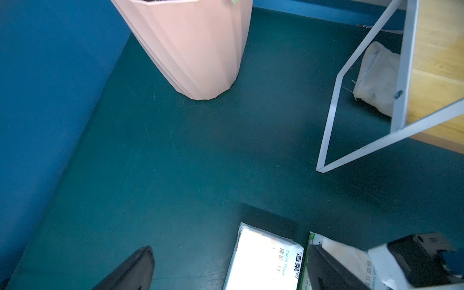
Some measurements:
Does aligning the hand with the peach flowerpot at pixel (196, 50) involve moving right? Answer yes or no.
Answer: no
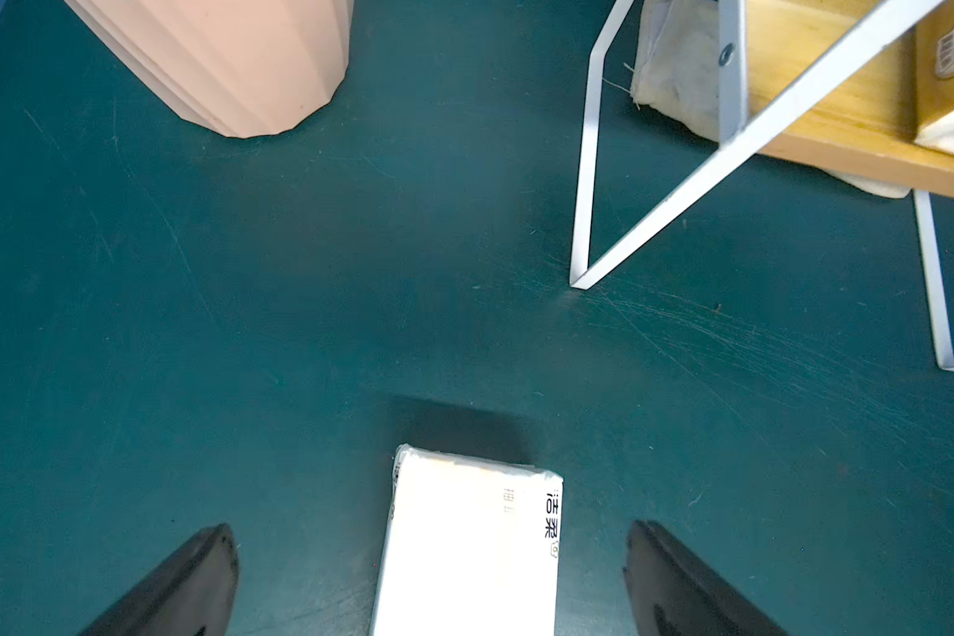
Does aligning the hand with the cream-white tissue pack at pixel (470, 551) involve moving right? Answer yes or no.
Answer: yes
